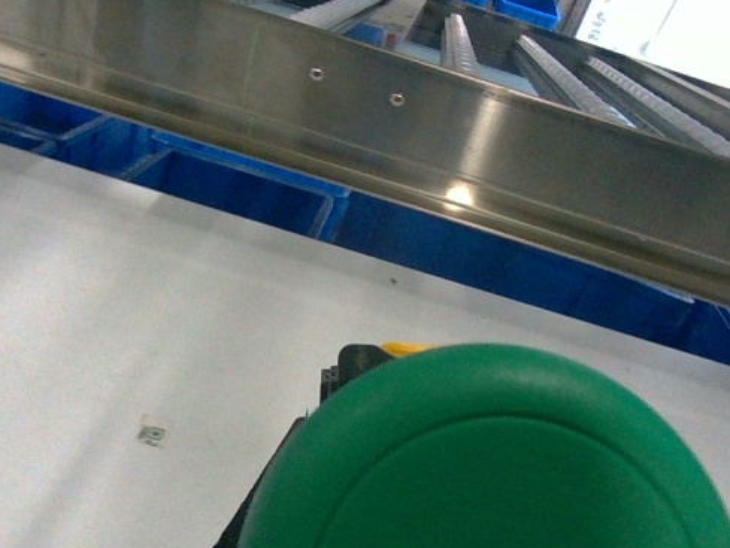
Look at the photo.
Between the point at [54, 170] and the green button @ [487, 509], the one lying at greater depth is the point at [54, 170].
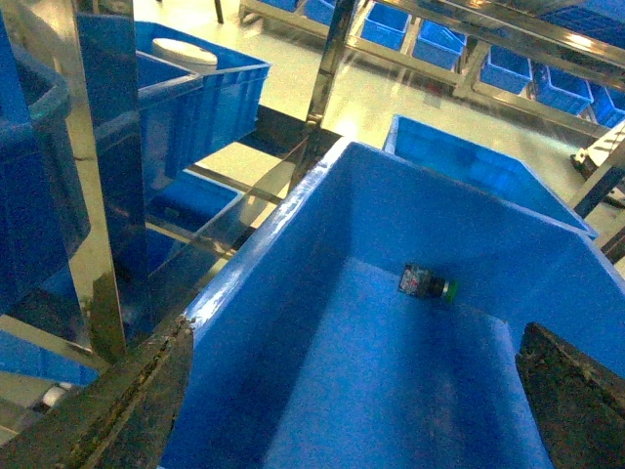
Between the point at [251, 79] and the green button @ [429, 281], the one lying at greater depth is the point at [251, 79].
